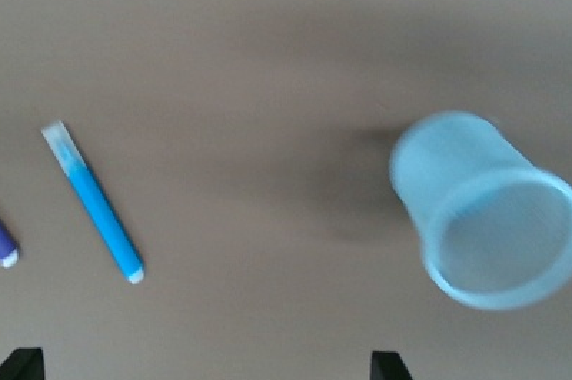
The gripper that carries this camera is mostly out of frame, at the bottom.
In gripper-forward terms, how far away is the blue marker at pixel x=80, y=176 from the tips?
22.5 cm from the fingertips.
sideways move needed to align with the blue marker at pixel x=80, y=176?
I'd say 10.5 cm left.
